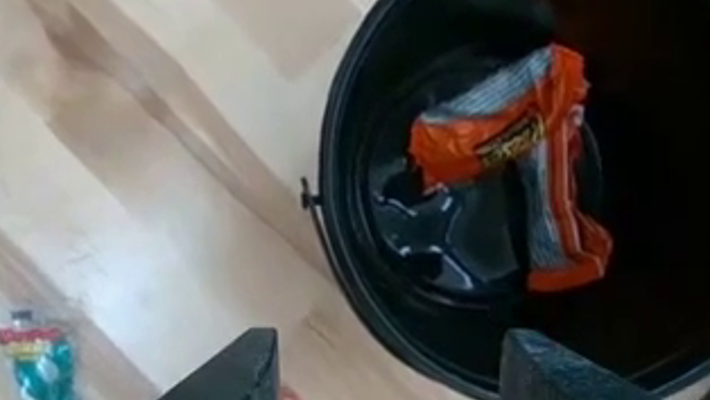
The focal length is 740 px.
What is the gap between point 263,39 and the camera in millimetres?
319

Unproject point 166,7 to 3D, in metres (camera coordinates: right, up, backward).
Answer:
(-0.080, 0.081, -0.316)

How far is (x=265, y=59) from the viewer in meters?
0.319

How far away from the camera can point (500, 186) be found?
0.314 meters

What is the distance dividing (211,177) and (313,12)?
83 millimetres

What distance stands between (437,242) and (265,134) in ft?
0.285

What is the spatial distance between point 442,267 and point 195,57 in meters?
0.138

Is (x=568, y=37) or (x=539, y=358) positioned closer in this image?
(x=539, y=358)

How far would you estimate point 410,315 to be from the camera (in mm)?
260

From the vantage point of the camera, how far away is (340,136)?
8.16 inches

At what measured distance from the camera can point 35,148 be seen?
31.0 cm

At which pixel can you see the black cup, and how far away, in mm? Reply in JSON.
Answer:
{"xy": [683, 138], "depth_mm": 272}

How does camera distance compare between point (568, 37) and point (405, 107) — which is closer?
point (568, 37)

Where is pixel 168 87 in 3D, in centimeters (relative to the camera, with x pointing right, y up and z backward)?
(-7.9, 4.8, -31.5)

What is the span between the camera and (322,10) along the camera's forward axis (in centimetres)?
32.2

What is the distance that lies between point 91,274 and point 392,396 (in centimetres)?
14.0

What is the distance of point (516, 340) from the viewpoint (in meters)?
0.103

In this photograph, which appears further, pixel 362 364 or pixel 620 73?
pixel 362 364
